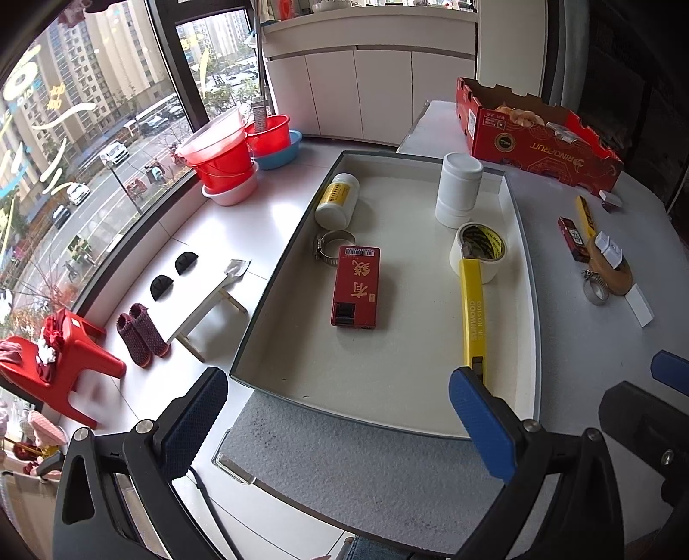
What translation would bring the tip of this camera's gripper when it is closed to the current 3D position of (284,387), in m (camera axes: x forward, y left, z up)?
(0.055, 0.039, -0.034)

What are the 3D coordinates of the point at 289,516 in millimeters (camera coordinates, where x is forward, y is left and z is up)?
(521, 133, -604)

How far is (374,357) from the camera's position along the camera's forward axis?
18.9cm

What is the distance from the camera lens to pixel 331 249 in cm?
24.8

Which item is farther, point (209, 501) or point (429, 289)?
point (209, 501)

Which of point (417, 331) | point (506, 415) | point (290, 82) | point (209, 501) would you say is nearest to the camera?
point (506, 415)

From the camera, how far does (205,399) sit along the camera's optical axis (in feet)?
0.28

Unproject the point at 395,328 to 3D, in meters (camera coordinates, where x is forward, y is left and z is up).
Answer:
(0.199, -0.044, -0.027)

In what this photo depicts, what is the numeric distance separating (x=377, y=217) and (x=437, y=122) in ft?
1.07

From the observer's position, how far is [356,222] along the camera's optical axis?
0.26 m

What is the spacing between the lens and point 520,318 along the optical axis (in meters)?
0.18

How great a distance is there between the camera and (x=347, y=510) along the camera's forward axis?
0.13m

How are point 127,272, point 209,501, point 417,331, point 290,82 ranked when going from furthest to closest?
1. point 290,82
2. point 127,272
3. point 209,501
4. point 417,331

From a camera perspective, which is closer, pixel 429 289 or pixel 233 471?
pixel 233 471

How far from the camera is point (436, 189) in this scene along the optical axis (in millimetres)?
283

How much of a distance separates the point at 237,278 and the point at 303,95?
43.95 inches

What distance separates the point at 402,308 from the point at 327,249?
9.2 cm

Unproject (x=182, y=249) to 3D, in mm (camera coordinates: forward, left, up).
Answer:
(1125, 764, 221)

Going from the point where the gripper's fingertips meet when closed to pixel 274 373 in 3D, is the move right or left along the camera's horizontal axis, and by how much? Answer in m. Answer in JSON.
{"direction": "left", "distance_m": 0.049}

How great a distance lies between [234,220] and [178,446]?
1.26 meters

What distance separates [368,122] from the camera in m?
1.20

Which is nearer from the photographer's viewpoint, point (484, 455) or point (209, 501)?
point (484, 455)

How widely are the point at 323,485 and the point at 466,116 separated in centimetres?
52.8

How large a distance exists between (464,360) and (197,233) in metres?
1.33

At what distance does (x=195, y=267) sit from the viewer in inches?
30.06

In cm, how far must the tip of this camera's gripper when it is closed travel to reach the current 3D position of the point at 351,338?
7.0

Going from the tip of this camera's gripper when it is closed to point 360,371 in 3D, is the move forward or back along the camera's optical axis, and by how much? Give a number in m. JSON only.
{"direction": "forward", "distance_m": 0.055}
